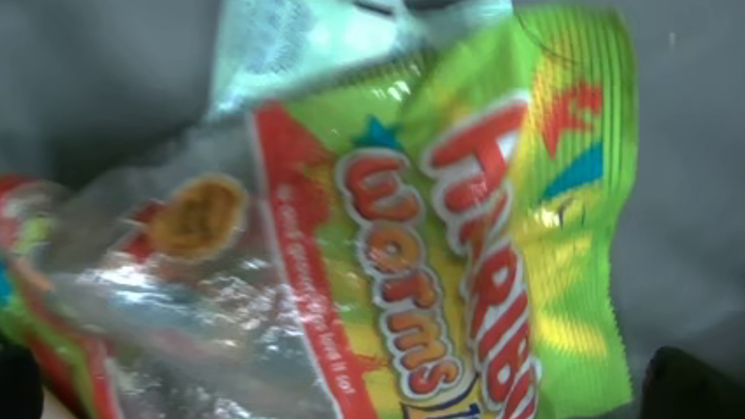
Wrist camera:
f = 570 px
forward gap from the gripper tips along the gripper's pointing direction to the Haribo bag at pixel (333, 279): 1.4 inches.
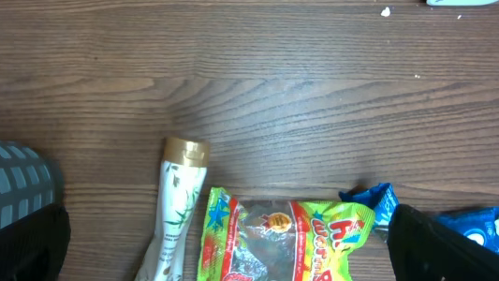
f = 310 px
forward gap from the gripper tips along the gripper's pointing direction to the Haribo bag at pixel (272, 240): 5.8 inches.
